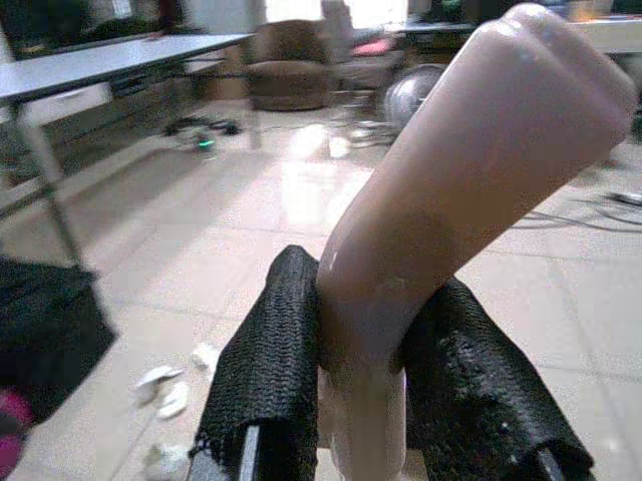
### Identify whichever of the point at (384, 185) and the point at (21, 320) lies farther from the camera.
The point at (21, 320)

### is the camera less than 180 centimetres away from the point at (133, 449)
Yes

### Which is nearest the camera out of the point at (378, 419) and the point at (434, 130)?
The point at (434, 130)

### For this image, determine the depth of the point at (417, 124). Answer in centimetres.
6.5 centimetres

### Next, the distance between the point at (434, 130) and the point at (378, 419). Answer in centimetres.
6.5 centimetres

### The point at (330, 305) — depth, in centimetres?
7.6 centimetres

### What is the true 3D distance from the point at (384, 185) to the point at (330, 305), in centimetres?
2.5 centimetres

